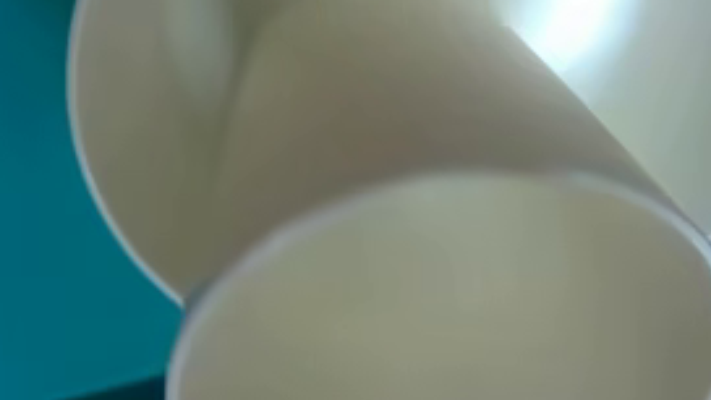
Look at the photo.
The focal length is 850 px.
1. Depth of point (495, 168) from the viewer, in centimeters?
From where the picture was taken, point (495, 168) is about 9.6 centimeters away.
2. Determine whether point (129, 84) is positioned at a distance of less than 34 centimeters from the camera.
yes
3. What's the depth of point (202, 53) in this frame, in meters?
The range from the camera to point (202, 53) is 0.160 meters.
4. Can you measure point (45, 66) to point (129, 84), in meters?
A straight line from point (45, 66) to point (129, 84) would be 0.043 meters long.
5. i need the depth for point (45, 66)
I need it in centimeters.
The estimated depth of point (45, 66) from the camera is 17.5 centimeters.
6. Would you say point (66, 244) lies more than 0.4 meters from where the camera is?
no
